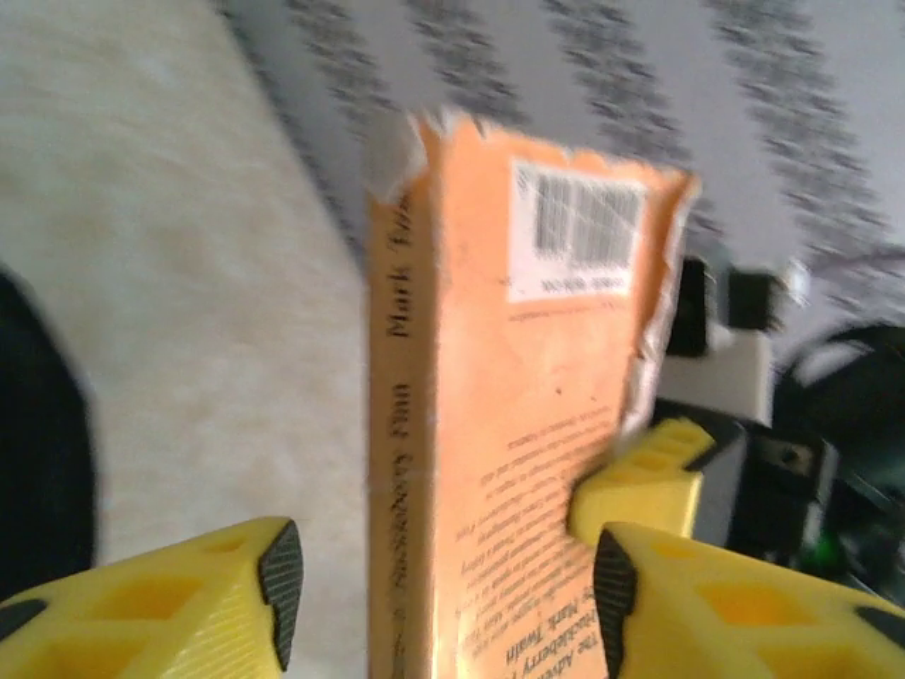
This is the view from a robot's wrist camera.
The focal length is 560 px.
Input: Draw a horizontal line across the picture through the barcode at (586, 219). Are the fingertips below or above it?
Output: In the picture, the fingertips are below the barcode at (586, 219).
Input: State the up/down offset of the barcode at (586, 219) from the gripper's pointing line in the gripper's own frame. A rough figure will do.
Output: You need 38 mm up.
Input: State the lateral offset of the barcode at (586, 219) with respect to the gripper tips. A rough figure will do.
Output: 35 mm to the right to line up with the barcode at (586, 219).
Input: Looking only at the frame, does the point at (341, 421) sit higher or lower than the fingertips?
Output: The point at (341, 421) is higher in the frame.
